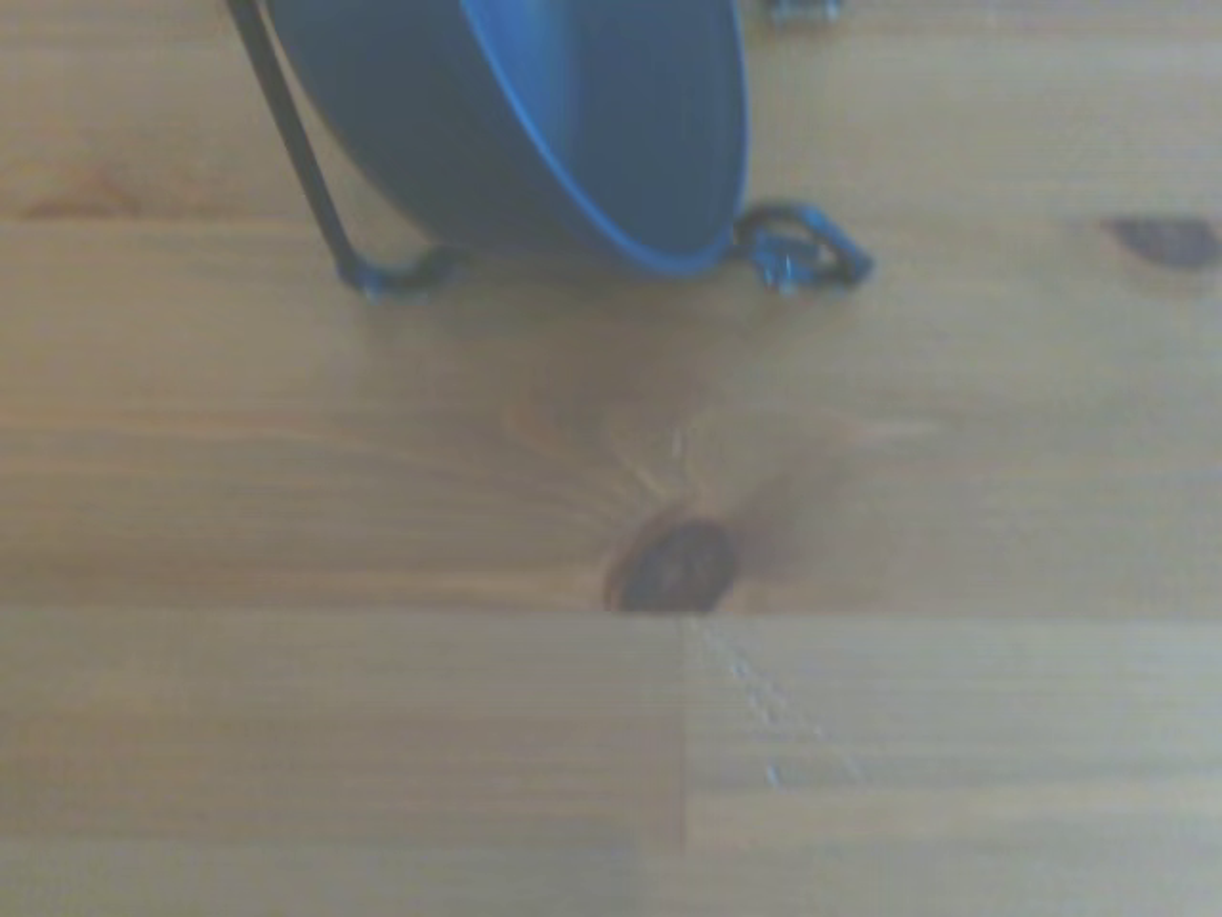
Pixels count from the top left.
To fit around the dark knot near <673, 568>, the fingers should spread three centimetres.
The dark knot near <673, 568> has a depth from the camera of twenty-six centimetres.
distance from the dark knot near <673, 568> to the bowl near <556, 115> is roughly eleven centimetres
